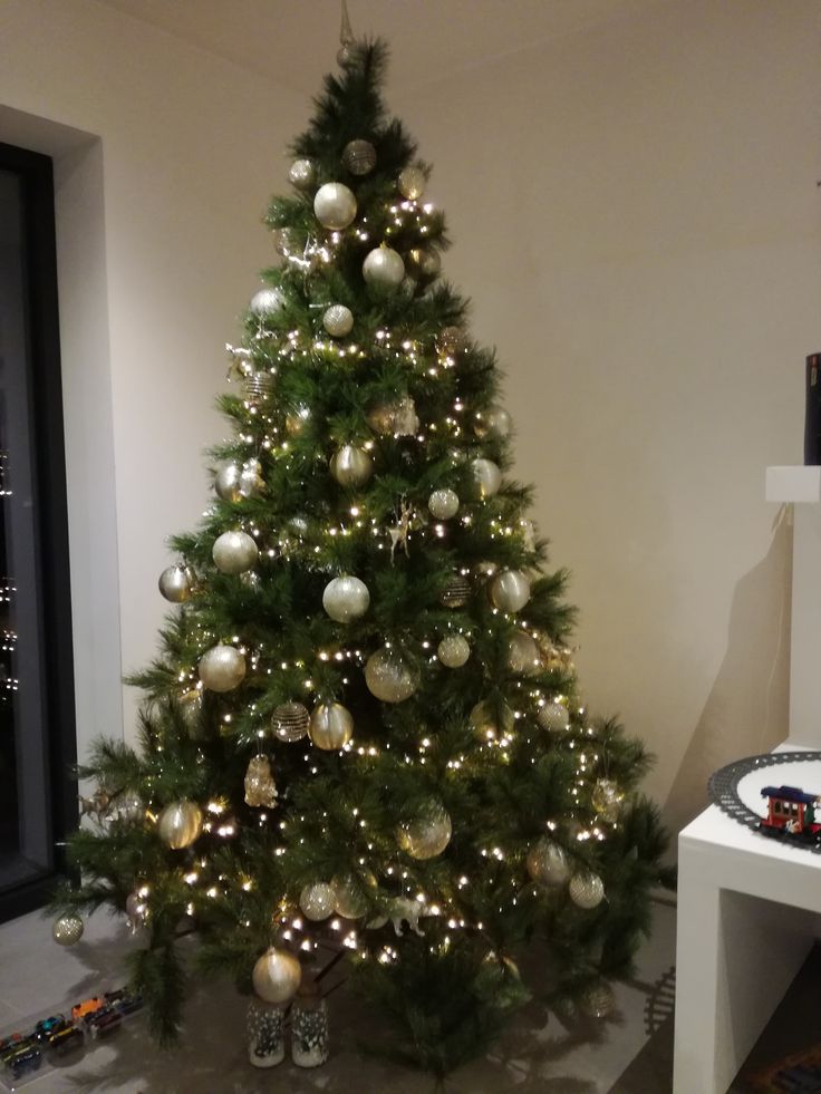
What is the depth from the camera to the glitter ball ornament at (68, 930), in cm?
178.8
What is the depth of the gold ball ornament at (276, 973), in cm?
151.8
